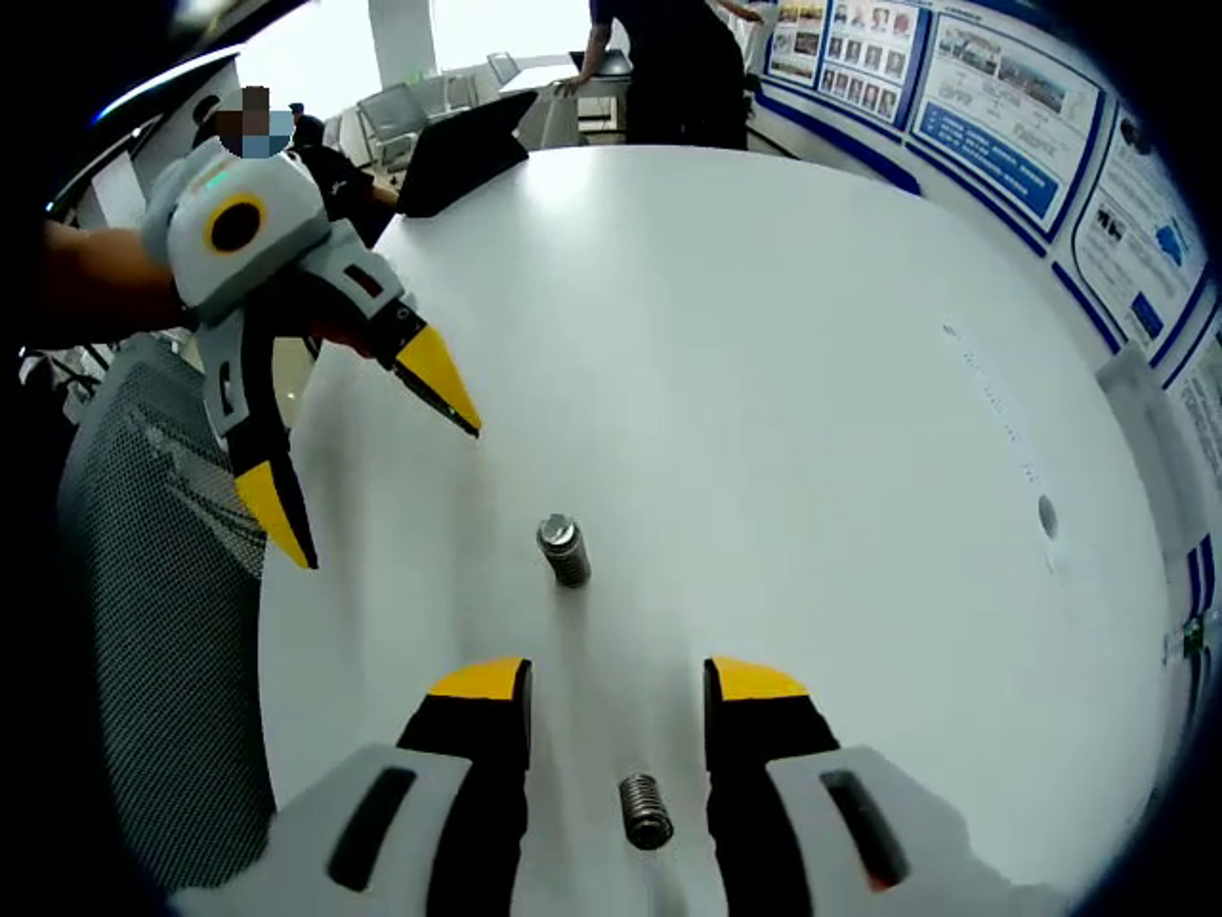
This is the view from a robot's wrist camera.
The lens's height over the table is 7.3 inches.
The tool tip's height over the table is 1.8 inches.
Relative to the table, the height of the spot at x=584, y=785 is 0.0 inches.
